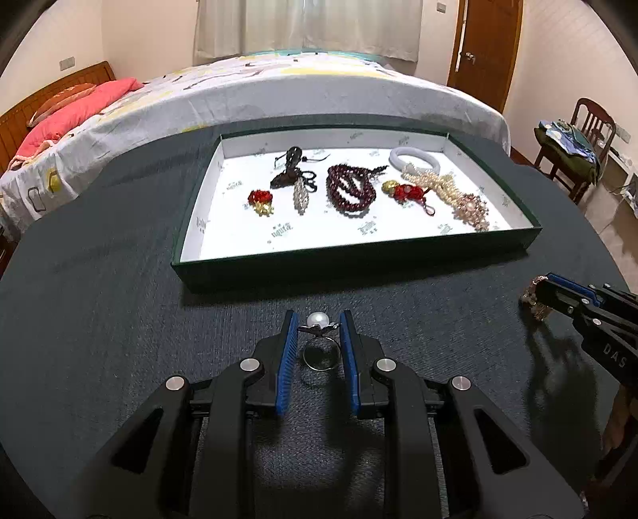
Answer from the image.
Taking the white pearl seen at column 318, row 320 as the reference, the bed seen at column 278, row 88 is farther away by 295 mm.
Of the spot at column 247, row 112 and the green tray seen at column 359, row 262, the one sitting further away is the spot at column 247, row 112.
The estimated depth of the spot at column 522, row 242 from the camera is 181 mm.
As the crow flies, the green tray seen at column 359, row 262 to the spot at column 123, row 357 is 178 mm.
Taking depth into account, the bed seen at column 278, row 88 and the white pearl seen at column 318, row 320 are 485 mm apart.
